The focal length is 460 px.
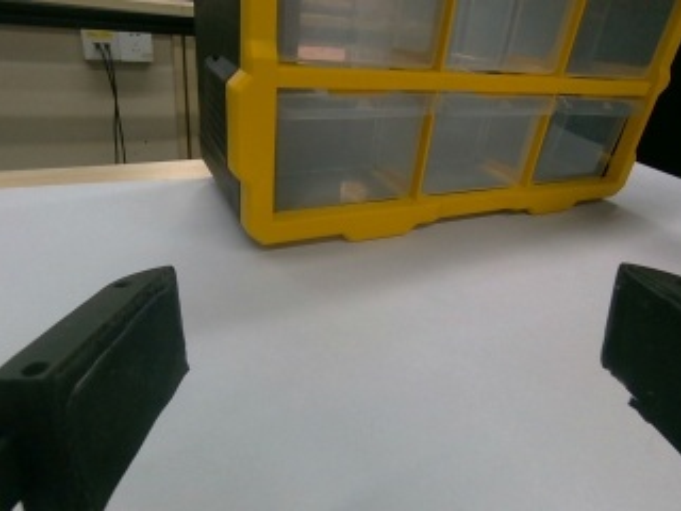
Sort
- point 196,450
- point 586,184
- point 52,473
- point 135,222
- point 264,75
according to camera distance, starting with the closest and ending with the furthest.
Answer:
point 52,473, point 196,450, point 264,75, point 135,222, point 586,184

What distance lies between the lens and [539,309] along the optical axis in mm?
291

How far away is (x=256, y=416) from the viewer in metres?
0.195

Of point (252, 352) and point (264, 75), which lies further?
point (264, 75)

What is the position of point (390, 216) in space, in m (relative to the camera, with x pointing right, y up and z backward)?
(0.038, 0.030, -0.345)

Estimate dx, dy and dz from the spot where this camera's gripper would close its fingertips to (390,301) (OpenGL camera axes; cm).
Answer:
(1.9, -2.1, -16.9)

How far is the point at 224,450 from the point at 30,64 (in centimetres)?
157.2

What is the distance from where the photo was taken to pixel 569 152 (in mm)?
423

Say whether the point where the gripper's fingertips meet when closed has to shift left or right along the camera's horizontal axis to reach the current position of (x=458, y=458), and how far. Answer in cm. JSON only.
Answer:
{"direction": "right", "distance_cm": 3.7}

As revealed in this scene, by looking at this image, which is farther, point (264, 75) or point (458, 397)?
point (264, 75)

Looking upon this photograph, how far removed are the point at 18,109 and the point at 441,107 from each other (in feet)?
4.988

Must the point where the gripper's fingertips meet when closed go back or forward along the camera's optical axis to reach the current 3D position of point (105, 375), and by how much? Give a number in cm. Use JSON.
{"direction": "back", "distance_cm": 4.4}

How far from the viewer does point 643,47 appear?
0.394 meters

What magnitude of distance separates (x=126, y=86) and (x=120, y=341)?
1639 mm

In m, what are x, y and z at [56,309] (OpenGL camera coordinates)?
(-0.147, -0.028, -0.239)

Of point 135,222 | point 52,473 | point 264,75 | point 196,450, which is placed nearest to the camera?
point 52,473

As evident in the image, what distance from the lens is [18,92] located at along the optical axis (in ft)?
4.454

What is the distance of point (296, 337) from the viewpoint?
243 mm

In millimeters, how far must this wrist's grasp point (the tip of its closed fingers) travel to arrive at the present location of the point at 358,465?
102

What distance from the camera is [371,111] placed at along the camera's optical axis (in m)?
0.299

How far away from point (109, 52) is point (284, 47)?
1.394 metres

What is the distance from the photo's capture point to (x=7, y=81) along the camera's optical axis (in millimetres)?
1333

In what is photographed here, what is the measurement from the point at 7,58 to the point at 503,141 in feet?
4.916

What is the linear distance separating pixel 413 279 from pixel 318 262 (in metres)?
0.065

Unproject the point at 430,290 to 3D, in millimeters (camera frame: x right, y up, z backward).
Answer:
(58, -23, -296)

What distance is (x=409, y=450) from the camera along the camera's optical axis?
0.189m

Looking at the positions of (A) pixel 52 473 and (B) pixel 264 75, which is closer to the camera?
(A) pixel 52 473
